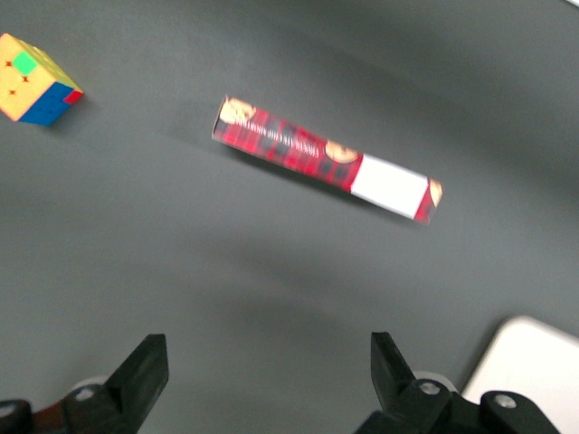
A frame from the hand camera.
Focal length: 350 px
[request] What depth would a depth sensor at the camera report for the point at column 243, row 206? Round it.
[reply] Estimated at 43cm.
[request] Guess how far the point at column 476, row 196 is from the lens. Round it.
[reply] Approximately 46cm.
[request] Quick one: depth of the point at column 422, row 234? Round it.
[reply] Depth: 46cm.
[request] camera to the point at column 33, row 372 distance pls
Round it.
[reply] Around 44cm.
[request] Depth reading at the point at column 551, row 24? Round it.
[reply] 43cm from the camera.
[request] Quick check: how far is the point at column 422, row 234 from the point at column 341, row 61? Round it.
[reply] Somewhere around 24cm.
[request] Quick one: depth of the point at column 341, row 61? Round it.
[reply] The point at column 341, row 61 sits about 42cm away.
